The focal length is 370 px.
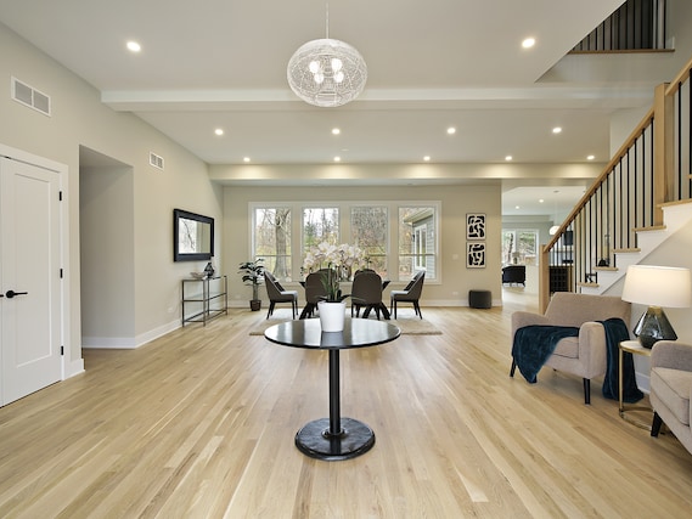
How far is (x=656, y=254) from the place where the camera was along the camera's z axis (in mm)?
3326

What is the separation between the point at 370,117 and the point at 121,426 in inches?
179

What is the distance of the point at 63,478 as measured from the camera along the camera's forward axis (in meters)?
1.99

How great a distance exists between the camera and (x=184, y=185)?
6467mm

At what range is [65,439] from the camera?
242 centimetres

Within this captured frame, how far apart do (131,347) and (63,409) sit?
79.7 inches

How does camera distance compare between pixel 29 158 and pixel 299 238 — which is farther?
pixel 299 238

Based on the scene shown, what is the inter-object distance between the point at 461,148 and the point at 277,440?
6.01 meters

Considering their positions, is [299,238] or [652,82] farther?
[299,238]

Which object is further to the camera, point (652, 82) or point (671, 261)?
point (652, 82)

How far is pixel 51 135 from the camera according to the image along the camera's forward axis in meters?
3.48

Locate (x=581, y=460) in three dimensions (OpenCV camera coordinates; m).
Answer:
(1.41, 1.20, 2.29)

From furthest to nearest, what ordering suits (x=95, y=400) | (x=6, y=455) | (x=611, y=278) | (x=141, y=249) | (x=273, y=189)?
1. (x=273, y=189)
2. (x=141, y=249)
3. (x=611, y=278)
4. (x=95, y=400)
5. (x=6, y=455)

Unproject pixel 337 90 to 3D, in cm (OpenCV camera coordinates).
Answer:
(-7, -122, 267)

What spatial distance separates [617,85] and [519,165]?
11.6 ft

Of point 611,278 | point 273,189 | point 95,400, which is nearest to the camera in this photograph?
point 95,400

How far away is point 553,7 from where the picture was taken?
9.75 feet

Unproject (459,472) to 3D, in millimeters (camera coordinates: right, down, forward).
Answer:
(637, 1208, 2131)

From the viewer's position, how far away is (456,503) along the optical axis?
1.86 metres

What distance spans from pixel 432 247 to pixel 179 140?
5934 mm

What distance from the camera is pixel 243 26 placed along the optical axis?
309cm

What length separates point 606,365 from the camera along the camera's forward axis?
3.22m

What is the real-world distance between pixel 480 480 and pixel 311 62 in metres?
2.74
